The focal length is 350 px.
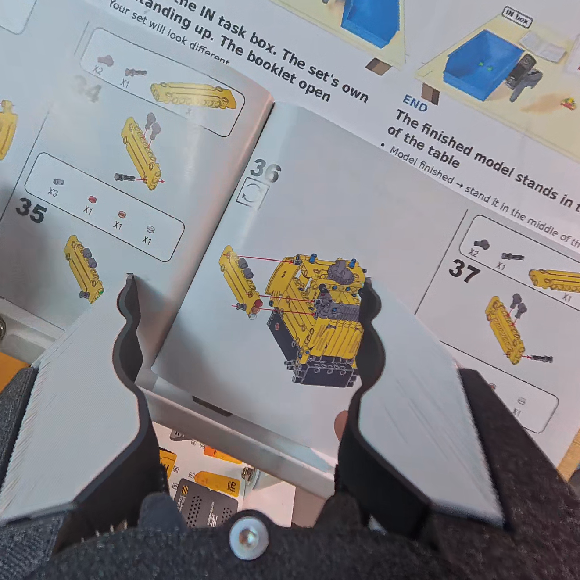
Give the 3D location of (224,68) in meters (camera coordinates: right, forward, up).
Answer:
(-0.025, 0.134, 0.081)

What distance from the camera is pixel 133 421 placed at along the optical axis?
0.225 feet

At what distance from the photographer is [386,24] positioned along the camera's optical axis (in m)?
0.16

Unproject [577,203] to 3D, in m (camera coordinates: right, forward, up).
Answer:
(0.120, 0.167, 0.036)

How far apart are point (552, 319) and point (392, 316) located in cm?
9.8

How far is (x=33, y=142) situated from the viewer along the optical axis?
13.0cm

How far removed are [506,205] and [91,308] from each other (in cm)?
17.0

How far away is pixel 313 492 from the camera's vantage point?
0.14 metres

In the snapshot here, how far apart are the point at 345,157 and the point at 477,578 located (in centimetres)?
14.0

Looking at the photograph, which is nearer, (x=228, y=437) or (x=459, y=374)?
(x=459, y=374)

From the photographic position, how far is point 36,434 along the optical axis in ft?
0.21

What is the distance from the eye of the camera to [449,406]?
0.08 m

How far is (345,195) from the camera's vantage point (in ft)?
0.51

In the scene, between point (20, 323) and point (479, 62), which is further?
point (479, 62)

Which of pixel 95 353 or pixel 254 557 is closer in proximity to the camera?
pixel 254 557

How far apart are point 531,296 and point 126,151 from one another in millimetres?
177

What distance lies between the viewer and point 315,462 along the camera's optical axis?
149 mm

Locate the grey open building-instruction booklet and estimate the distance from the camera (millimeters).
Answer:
[310,207], 152 millimeters
